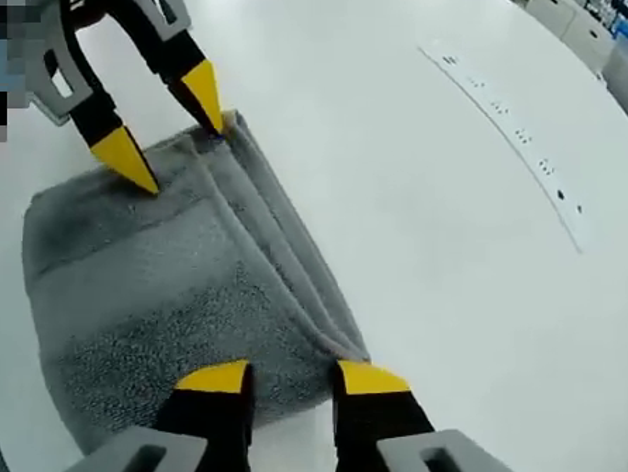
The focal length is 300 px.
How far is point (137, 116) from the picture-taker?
22.4 centimetres

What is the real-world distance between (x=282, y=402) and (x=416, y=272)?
114 millimetres

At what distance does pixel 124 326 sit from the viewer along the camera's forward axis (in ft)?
0.407

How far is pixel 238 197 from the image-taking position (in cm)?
16.2

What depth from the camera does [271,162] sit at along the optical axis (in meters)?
0.209

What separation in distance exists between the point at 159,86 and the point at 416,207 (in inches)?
10.28

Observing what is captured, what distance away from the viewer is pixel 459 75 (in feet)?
0.912

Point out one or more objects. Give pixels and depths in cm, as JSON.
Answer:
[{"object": "white round table", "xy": [413, 228], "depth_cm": 19.6}, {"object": "grey towel", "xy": [158, 283], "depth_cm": 13.7}]

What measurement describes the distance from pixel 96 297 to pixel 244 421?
114 mm

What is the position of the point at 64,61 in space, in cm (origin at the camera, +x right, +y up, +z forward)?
(-11.2, 8.2, 8.2)

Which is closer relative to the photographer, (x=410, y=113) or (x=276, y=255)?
(x=276, y=255)

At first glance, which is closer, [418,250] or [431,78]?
[418,250]

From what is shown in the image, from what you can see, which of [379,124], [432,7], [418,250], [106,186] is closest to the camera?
[106,186]

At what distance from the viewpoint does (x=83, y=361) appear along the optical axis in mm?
110

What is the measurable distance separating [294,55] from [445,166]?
184mm

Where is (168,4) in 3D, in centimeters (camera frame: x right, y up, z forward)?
(-7.3, 12.3, 10.7)

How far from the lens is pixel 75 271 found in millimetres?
129

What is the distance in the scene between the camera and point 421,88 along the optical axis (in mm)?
259
